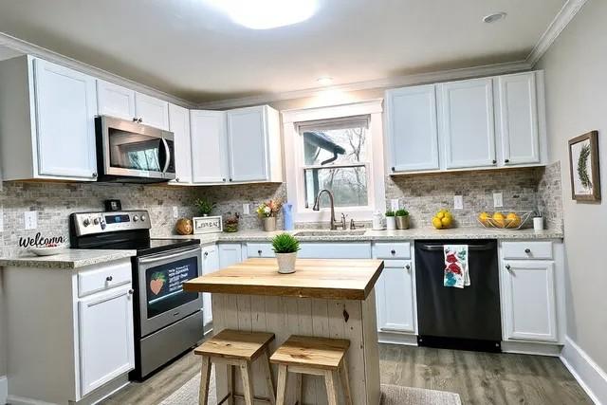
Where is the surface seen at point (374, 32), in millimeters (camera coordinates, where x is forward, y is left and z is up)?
(2518, -490, 1177)

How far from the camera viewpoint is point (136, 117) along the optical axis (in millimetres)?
3025

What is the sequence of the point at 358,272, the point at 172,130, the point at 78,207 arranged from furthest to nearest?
the point at 172,130 > the point at 78,207 > the point at 358,272

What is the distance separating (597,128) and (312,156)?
2486mm

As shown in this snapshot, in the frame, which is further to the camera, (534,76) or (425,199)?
(425,199)

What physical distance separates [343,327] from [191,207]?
2.87 m

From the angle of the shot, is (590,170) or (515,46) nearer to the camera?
(590,170)

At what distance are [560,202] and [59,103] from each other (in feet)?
11.6

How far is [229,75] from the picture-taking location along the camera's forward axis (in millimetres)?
3248

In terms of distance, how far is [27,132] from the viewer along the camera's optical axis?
7.37 feet

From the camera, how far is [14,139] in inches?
90.1

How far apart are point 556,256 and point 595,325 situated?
23.9 inches

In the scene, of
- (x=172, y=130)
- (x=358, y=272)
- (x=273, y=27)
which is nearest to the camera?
(x=358, y=272)

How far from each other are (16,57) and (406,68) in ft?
9.54

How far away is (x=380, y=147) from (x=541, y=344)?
2.12 m

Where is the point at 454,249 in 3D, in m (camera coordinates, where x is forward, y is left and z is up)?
(2.81, -1.17, -0.37)

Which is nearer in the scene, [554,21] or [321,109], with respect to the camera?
[554,21]

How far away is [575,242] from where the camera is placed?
240 centimetres

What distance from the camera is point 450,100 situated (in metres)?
3.13

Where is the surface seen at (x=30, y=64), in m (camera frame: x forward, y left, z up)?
(2.22, 1.67, 0.84)

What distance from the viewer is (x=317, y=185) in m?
3.96

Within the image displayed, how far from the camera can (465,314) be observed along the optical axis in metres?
2.82

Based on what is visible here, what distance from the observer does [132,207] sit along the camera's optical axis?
331 centimetres
